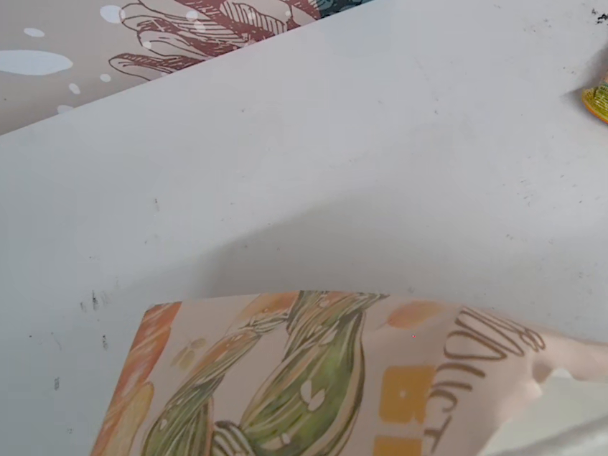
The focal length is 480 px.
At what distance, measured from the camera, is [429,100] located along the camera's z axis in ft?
1.486

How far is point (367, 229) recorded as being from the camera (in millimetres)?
407

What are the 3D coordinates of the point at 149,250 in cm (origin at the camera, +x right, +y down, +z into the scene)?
(-12.3, 1.7, 45.5)

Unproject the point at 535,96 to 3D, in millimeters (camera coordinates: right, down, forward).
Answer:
(219, -117, 422)

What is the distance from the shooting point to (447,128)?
43.2 cm

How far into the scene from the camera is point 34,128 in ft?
1.839

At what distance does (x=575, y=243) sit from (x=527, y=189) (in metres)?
0.059

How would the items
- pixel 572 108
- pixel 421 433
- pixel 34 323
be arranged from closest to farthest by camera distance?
pixel 421 433, pixel 572 108, pixel 34 323

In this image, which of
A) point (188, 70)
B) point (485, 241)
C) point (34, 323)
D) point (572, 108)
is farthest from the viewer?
point (188, 70)

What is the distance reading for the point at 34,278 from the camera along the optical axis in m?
0.471

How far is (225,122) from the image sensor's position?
503 mm

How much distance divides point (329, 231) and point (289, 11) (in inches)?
10.32

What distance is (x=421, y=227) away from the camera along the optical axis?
15.50 inches

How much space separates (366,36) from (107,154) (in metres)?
0.277

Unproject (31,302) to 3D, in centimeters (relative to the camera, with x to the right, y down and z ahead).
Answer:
(-21.2, 5.6, 46.0)

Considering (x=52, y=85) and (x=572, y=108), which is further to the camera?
(x=52, y=85)

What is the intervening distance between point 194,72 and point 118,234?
0.591ft

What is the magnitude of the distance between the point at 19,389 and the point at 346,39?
0.402 metres

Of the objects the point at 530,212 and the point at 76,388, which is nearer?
the point at 530,212

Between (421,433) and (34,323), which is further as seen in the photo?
(34,323)

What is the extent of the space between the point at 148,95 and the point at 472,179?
1.123ft

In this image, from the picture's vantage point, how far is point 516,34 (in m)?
0.463

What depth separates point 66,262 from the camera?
47.0cm
